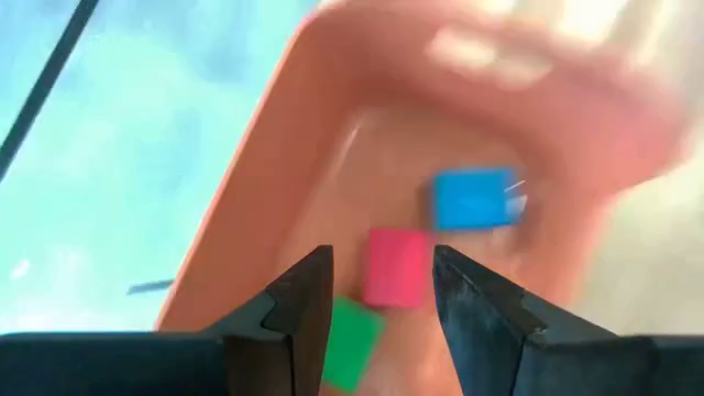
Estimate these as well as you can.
- The small red block near (399, 252) right or left of gripper?
- right
- Is the green block near (358, 323) outside the sphere of radius 9 cm centered on the gripper fingertips? Answer yes or no.
- no
- Direction in the image for moving the green block near (358, 323) to the small red block near (399, 252)? Answer up or down.
- up
